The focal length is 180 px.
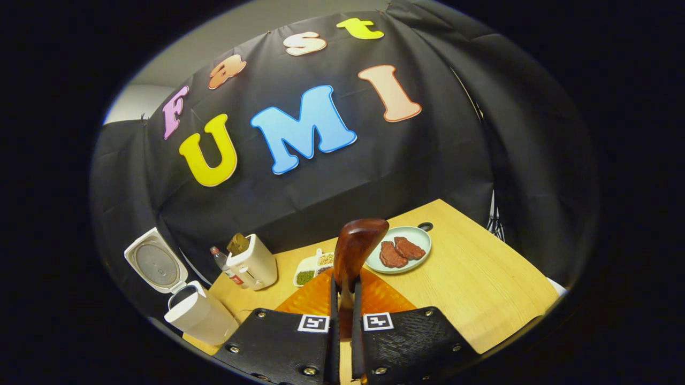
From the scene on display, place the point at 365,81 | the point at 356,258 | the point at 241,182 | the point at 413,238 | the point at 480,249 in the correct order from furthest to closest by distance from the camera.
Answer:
the point at 241,182, the point at 365,81, the point at 413,238, the point at 480,249, the point at 356,258

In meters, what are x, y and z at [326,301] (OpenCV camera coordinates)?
(-0.011, 0.073, 0.085)

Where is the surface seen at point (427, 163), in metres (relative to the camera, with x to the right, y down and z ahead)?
(0.317, -0.140, 0.597)

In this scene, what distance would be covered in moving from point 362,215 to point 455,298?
478 millimetres

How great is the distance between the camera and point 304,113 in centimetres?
56.0

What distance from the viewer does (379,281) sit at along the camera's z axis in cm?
10.8

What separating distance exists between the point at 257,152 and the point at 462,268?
780mm

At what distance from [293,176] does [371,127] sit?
1.155 ft

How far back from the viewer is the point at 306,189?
0.634 meters

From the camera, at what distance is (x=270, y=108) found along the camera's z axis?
547 millimetres

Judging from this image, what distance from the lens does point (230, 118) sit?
1.783ft

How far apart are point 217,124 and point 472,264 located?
103.8 centimetres

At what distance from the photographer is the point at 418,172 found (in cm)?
60.8

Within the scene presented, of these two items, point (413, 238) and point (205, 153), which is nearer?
point (413, 238)

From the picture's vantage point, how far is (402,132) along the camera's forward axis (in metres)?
0.572

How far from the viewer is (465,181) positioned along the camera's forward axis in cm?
58.2

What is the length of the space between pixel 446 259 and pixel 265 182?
67.2cm

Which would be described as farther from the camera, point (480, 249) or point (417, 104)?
point (417, 104)

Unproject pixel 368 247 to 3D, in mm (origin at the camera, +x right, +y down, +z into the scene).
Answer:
(13, 32, 88)

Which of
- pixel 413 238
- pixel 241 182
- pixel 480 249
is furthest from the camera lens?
pixel 241 182

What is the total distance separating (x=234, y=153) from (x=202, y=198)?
32.7 centimetres

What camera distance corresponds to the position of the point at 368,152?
0.598 metres
